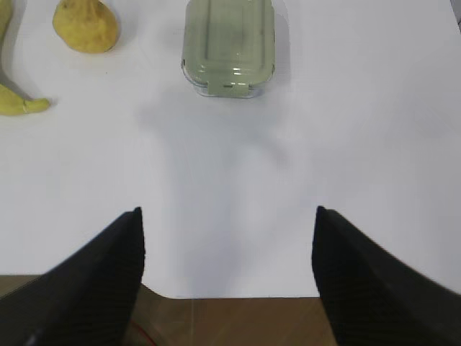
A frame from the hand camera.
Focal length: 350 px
Determine whether the banana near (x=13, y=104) lies to the right or left of the gripper in image coordinates.
left
On the screen, to get to the pear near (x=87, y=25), which vertical direction does the banana need to take?
up
Horizontal direction for moving the pear to the banana? (left/right)
left
Does the gripper overshoot the banana with its fingertips when it advances 410 mm in its pointing direction? Return a boolean.
True
